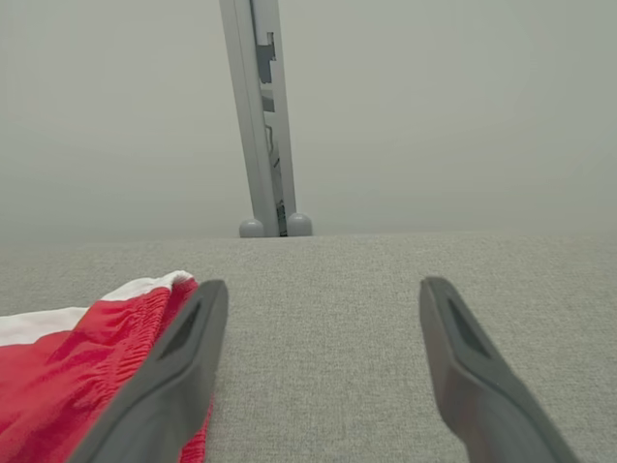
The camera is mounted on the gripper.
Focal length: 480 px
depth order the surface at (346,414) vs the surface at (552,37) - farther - the surface at (552,37)
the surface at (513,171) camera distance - 69.5 centimetres
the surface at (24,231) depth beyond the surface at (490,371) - 69.5 centimetres
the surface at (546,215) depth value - 72.6 centimetres
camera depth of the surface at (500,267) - 37.1 centimetres
